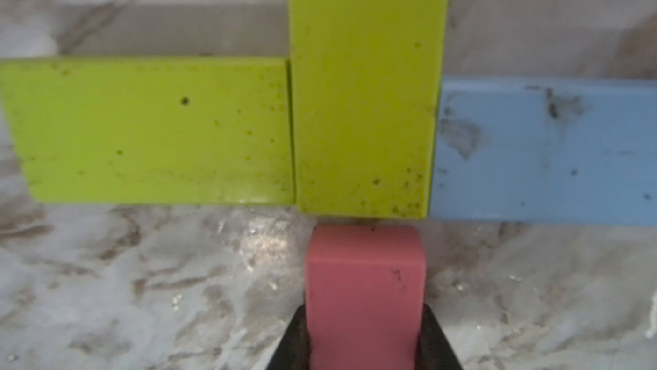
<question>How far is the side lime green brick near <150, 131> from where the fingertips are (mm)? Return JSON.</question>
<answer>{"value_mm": 76}</answer>
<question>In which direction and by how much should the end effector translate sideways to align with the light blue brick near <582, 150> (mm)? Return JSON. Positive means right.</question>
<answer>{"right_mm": 44}</answer>
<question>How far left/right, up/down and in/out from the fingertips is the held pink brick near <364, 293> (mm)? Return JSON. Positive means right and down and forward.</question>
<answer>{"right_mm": -1, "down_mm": -26, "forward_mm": -11}</answer>
